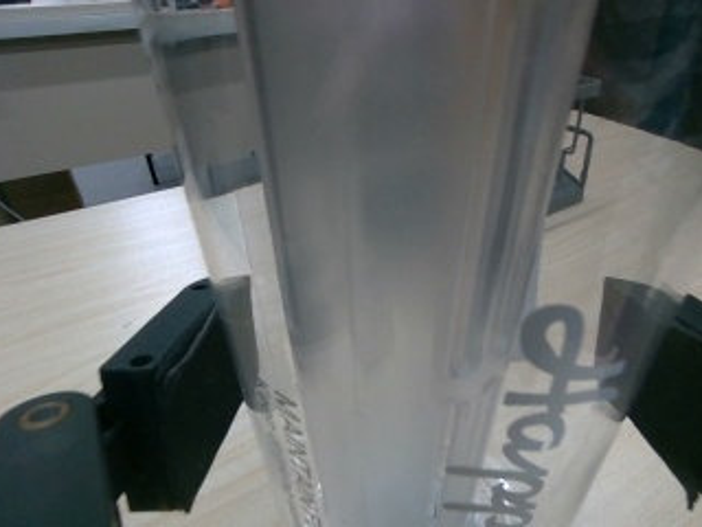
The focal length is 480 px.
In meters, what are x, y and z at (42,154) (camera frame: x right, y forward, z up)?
(-0.901, 1.461, 0.319)

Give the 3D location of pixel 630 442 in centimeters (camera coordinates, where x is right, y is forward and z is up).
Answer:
(13.2, 21.4, -8.4)

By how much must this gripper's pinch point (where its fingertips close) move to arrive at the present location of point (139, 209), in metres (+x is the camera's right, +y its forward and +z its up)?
(-0.208, 0.331, 0.056)

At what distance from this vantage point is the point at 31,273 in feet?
1.211

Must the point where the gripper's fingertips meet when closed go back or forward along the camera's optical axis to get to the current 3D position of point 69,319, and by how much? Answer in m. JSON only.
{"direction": "forward", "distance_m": 0.207}

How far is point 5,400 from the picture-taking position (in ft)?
0.871

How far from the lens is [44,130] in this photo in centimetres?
142.9

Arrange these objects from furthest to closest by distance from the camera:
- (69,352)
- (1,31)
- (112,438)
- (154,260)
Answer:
(1,31)
(154,260)
(69,352)
(112,438)

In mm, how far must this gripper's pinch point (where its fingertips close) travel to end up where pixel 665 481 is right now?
170

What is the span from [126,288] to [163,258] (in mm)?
38

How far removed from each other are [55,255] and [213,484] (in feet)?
0.854

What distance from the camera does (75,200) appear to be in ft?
6.108

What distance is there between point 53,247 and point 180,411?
1.285ft

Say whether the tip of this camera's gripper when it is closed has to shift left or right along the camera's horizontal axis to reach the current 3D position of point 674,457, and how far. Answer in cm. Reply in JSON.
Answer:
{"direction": "right", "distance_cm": 3.5}

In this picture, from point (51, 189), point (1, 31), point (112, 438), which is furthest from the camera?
point (51, 189)

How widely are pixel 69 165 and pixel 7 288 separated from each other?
52.92 inches

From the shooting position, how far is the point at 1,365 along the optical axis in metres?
0.289

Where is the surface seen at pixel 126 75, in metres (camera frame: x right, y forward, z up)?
(-0.659, 1.449, 0.553)

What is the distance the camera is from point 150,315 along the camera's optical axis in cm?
31.8

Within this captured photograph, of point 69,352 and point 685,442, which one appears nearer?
point 685,442

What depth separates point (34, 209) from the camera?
1794 millimetres

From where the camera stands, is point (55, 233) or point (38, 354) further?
point (55, 233)

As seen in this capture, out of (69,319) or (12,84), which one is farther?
(12,84)

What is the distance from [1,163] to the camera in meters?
1.421

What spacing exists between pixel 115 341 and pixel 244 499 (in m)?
0.144

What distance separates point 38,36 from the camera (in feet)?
4.302

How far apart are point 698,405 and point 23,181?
2092mm
